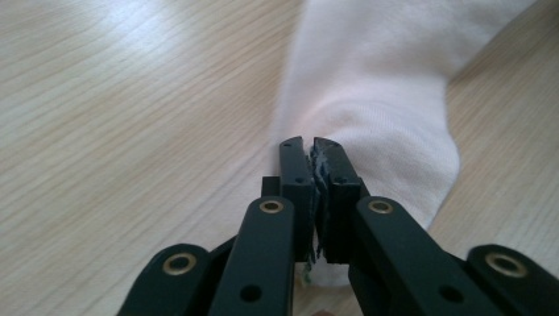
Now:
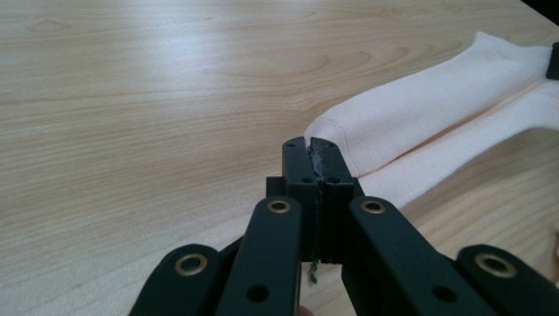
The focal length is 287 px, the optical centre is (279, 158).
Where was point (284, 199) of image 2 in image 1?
on the gripper
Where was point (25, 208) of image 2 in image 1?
out of view
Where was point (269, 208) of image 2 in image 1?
on the gripper
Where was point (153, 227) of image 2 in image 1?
out of view
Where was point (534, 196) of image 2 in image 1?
out of view
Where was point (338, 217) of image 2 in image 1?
on the gripper
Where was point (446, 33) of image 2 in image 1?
out of view
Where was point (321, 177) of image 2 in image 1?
on the gripper
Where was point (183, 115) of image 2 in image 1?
out of view
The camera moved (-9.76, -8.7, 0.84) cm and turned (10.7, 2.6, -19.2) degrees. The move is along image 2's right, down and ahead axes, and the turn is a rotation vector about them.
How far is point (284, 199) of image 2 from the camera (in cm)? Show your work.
Same point in image 1: it moves with the camera, so can't triangulate
Depth by eye ≈ 7.8 cm
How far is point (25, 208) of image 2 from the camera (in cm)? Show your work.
Same point in image 1: out of view, so can't triangulate
Depth by eye ≈ 11.2 cm
